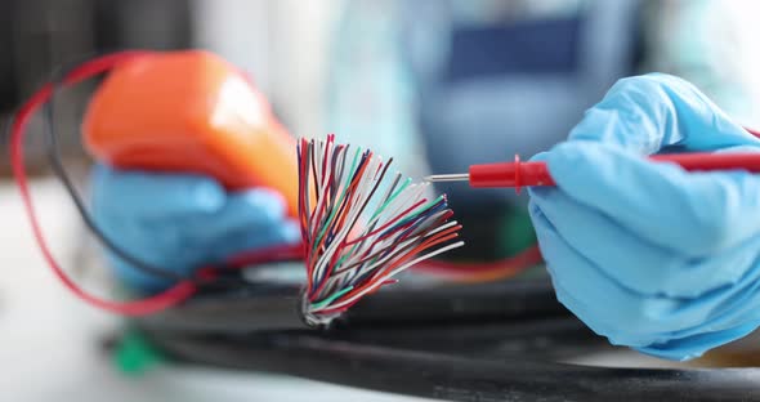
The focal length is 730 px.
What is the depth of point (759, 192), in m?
0.273
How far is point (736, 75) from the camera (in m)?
0.629
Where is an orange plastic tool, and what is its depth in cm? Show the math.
Location: (191, 123)
Opposite edges: (95, 92), (294, 156)
Size in the image = sqrt((294 - 95)^2 + (156 - 92)^2) = 209 px
Real size: about 12.9 cm
Distance from the camera = focal length * real size / size in the image = 730 * 12.9 / 209 = 45.1 cm
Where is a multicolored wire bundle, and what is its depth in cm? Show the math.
Location: (361, 226)
Opposite edges: (354, 303), (367, 150)
Size in the image = sqrt((367 - 354)^2 + (303 - 150)^2) = 154 px
Real size: about 6.7 cm
Distance from the camera = focal length * real size / size in the image = 730 * 6.7 / 154 = 31.8 cm
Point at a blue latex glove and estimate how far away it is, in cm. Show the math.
Location: (182, 220)
Opposite edges: (94, 215), (298, 231)
Size in the image = sqrt((298 - 94)^2 + (231 - 215)^2) = 205 px
Real size: about 13.4 cm
Distance from the camera = focal length * real size / size in the image = 730 * 13.4 / 205 = 47.7 cm
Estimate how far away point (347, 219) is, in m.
0.319
